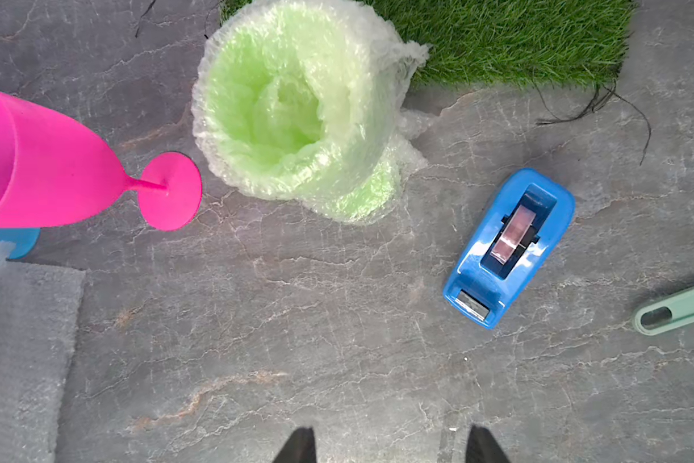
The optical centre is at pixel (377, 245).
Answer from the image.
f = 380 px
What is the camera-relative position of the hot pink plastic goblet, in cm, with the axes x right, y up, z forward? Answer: (-21.6, 2.9, 24.4)
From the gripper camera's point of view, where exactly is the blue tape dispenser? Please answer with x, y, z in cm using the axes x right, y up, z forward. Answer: (10.2, 1.4, 27.4)
